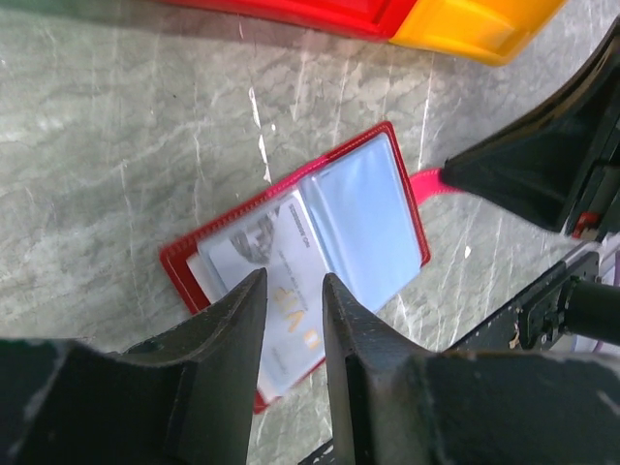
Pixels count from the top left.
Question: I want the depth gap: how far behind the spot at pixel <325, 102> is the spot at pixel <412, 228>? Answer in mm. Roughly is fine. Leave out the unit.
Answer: 44

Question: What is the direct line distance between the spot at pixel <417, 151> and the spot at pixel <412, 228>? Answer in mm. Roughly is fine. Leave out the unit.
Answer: 53

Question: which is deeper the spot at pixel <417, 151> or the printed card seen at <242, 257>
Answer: spot at pixel <417, 151>

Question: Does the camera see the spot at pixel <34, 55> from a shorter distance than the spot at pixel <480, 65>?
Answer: Yes.

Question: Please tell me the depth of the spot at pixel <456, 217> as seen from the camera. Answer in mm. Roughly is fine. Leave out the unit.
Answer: 297

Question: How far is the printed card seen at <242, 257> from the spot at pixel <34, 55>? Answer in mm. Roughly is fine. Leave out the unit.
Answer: 111

